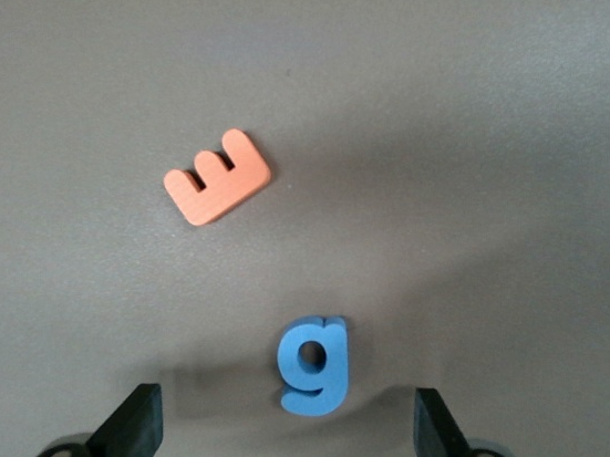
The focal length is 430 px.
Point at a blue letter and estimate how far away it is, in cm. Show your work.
Pixel: (316, 387)
Opposite edges: (313, 317), (313, 415)
Apparent span = 415 − 317 = 98 px
True span ≈ 3.4 cm
Distance = focal length × true span / apparent span = 430 × 3.4 / 98 = 14.9 cm
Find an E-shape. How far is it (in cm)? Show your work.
Pixel: (229, 186)
Opposite edges: (177, 206), (257, 150)
Apparent span = √((257 − 177)² + (206 − 150)²) = 98 px
True span ≈ 3.2 cm
Distance = focal length × true span / apparent span = 430 × 3.2 / 98 = 14.0 cm
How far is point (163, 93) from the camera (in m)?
0.143
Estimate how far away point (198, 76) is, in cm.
14.2
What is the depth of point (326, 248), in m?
0.148
